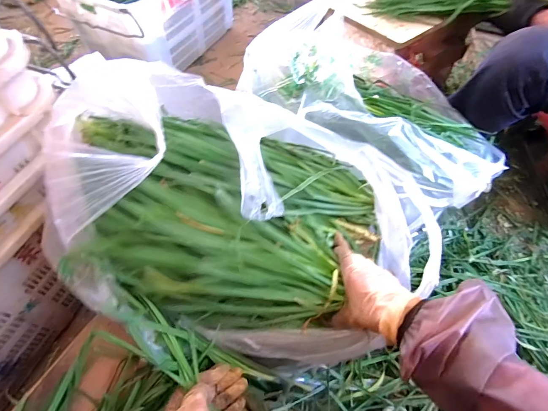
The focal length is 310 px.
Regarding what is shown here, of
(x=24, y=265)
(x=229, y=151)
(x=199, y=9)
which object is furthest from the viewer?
(x=199, y=9)

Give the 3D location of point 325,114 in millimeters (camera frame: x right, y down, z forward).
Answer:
(103, -185, 629)

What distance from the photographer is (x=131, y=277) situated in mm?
416

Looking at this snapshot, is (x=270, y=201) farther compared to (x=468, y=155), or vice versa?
(x=468, y=155)

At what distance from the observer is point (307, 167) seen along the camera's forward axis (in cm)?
52.9

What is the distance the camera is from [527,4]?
2.381 feet

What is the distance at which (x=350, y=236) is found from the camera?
0.467 m

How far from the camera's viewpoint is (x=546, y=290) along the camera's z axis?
785 millimetres

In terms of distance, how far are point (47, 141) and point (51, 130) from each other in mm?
21

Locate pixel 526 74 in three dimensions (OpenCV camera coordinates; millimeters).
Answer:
(472, -247, 588)

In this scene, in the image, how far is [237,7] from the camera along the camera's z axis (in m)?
1.628

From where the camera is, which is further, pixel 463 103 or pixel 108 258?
pixel 463 103

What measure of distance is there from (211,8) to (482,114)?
1.145 m

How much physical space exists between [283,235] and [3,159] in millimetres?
480

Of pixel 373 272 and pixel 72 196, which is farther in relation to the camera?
pixel 72 196

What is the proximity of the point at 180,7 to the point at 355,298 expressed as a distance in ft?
4.031

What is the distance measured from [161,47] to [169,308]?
1.066 meters

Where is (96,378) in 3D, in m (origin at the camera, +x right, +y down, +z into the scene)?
(-0.240, 0.234, 0.424)

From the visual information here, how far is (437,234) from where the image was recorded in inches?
16.56

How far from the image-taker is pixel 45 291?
0.668 m

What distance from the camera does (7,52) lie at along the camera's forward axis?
465 millimetres

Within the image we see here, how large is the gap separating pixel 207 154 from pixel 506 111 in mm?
645

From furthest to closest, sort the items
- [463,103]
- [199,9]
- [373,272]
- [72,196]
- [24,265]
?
1. [199,9]
2. [463,103]
3. [24,265]
4. [72,196]
5. [373,272]
